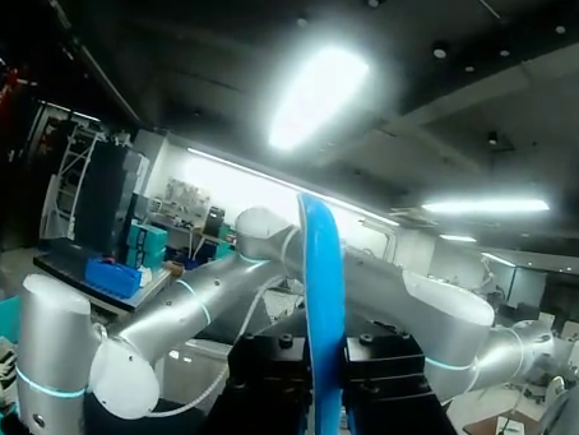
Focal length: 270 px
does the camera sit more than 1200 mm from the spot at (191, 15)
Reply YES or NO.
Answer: YES.
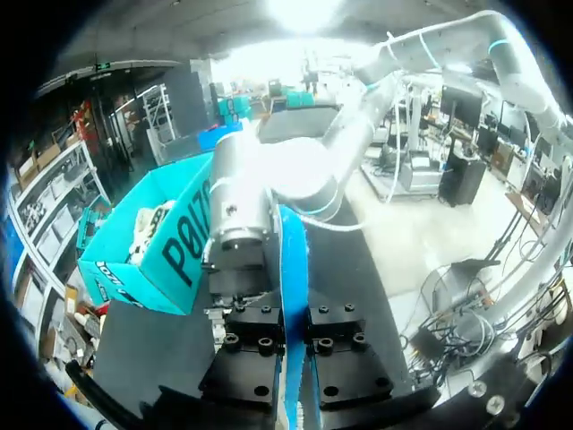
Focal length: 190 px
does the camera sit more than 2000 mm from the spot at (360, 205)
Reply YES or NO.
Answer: NO.
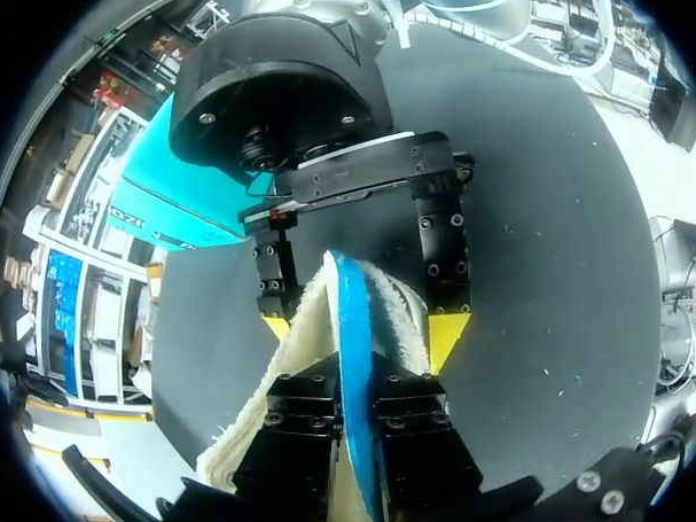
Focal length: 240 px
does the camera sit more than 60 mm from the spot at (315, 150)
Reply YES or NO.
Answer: YES.
